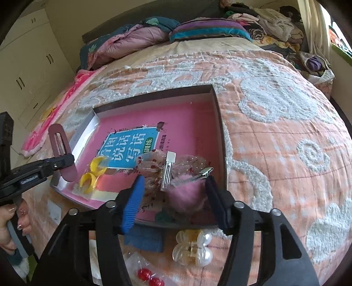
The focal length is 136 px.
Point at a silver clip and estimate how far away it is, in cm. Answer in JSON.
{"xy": [167, 169], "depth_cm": 14.8}
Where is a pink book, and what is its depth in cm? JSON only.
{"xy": [193, 123], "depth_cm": 22.2}
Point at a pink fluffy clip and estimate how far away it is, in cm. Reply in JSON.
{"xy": [189, 193], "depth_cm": 11.2}
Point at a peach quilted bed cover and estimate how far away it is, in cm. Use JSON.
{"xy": [275, 136], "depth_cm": 16.7}
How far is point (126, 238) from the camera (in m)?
0.113
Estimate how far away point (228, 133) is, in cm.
19.5
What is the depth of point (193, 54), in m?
0.467
